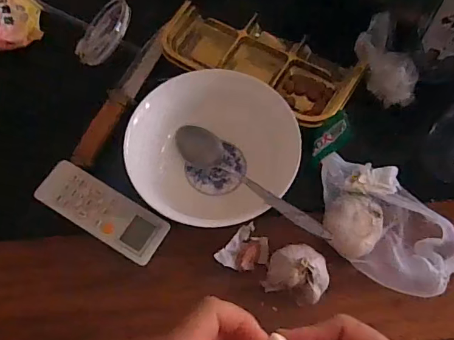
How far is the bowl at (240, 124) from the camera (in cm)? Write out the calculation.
Edges: (123, 148), (301, 148)
Actual size across the view ≈ 17.4 cm
Size in the image = 301 − 123 = 178 px
Focal length ≈ 440 px
Depth = focal length × actual size / size in the image = 440 × 17.4 / 178 = 43.0 cm
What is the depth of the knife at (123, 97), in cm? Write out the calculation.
Edges: (165, 29), (77, 165)
Actual size across the view ≈ 17.7 cm
Size in the image = √((165 − 77)² + (165 − 29)²) = 162 px
Depth = focal length × actual size / size in the image = 440 × 17.7 / 162 = 48.1 cm
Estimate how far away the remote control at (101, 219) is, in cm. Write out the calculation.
Edges: (47, 176), (158, 248)
Actual size across the view ≈ 12.8 cm
Size in the image = √((158 − 47)² + (248 − 176)²) = 132 px
Depth = focal length × actual size / size in the image = 440 × 12.8 / 132 = 42.7 cm
